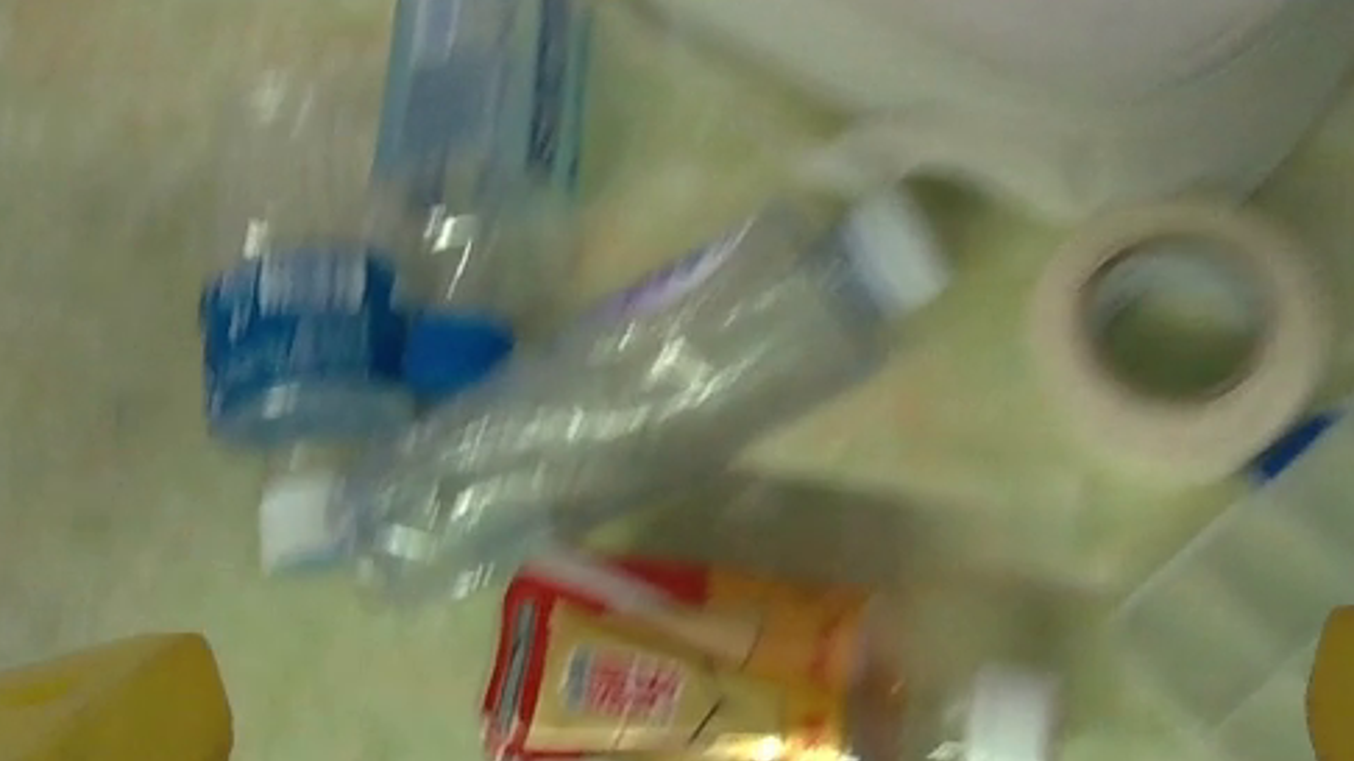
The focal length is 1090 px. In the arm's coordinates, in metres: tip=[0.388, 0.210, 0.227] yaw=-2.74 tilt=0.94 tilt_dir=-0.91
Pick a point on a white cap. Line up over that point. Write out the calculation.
White cap: pixel (1009, 723)
Spot straight below the gripper: (1026, 735)
Gap right in the picture ≈ -0.003 m
Gap up in the picture ≈ 0.002 m
Picture right, in the arm's axes = (cos(yaw), sin(yaw)) = (cos(-2.74), sin(-2.74)) = (-0.920, -0.391)
Picture up, in the arm's axes = (-sin(yaw), cos(yaw)) = (0.391, -0.920)
Move = gap right · picture right + gap up · picture up = -0.003 · (-0.920, -0.391) + 0.002 · (0.391, -0.920) = (0.004, -0.001) m
Target = tip + move = (0.388, 0.210) + (0.004, -0.001) = (0.392, 0.209) m
Length of the move = √(0.004² + (-0.001)²) = 0.004 m
Lined up already (within 0.02 m)? 0.004 < 0.02, so yes
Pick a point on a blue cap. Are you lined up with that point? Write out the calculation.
Blue cap: pixel (452, 352)
Spot straight below the gripper: (1026, 735)
Gap right in the picture ≈ -0.151 m
Gap up in the picture ≈ 0.109 m
Picture right, in the arm's axes = (cos(yaw), sin(yaw)) = (cos(-2.74), sin(-2.74)) = (-0.920, -0.391)
Picture up, in the arm's axes = (-sin(yaw), cos(yaw)) = (0.391, -0.920)
Move = gap right · picture right + gap up · picture up = -0.151 · (-0.920, -0.391) + 0.109 · (0.391, -0.920) = (0.182, -0.041) m
Target = tip + move = (0.388, 0.210) + (0.182, -0.041) = (0.570, 0.169) m
Length of the move = √(0.182² + (-0.041)²) = 0.187 m
Lined up (within 0.02 m)? 0.187 ≥ 0.02, so no
